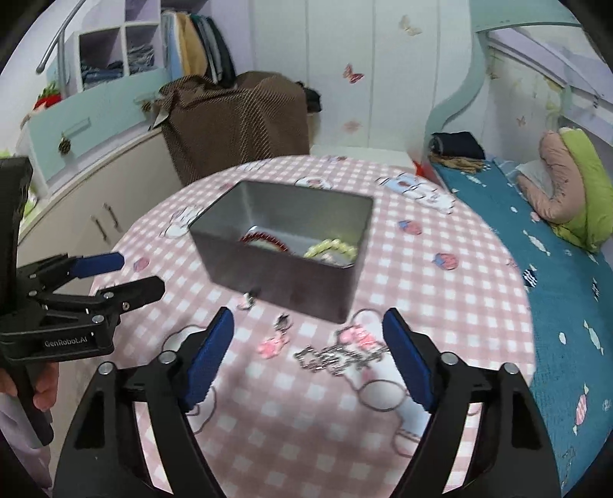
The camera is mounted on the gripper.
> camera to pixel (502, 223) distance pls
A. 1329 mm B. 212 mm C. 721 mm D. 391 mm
C
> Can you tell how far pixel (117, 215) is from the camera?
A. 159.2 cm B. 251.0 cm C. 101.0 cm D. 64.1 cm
D
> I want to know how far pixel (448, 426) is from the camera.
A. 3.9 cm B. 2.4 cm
A
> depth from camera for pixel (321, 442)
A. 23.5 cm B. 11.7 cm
B
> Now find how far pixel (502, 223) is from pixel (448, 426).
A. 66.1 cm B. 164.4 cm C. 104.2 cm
C
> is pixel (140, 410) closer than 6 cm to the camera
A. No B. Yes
A
